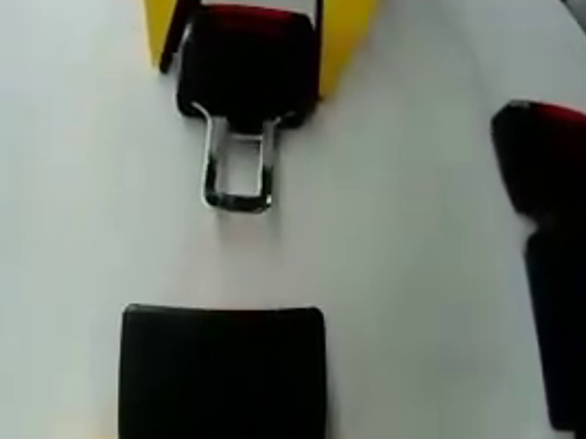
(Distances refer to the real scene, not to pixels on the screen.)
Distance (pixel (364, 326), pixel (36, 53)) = 6.9 inches
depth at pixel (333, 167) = 6.7 inches
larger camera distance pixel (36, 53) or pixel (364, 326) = pixel (36, 53)
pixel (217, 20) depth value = 6.1 inches
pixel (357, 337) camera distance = 5.7 inches
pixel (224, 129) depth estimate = 6.3 inches
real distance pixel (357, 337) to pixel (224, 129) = 3.3 inches
